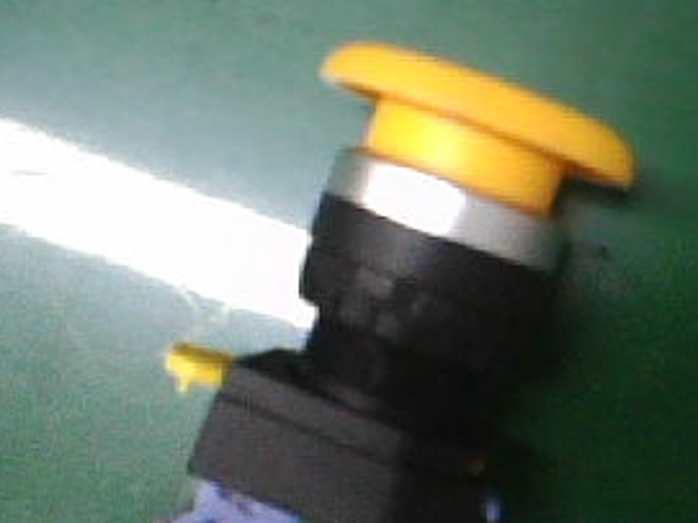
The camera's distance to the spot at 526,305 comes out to 0.147 m.
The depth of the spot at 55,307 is 0.173 m.
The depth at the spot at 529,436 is 0.162 m.
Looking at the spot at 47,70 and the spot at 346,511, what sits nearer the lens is the spot at 346,511.
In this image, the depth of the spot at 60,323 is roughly 0.173 m.
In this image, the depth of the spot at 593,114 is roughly 0.163 m.
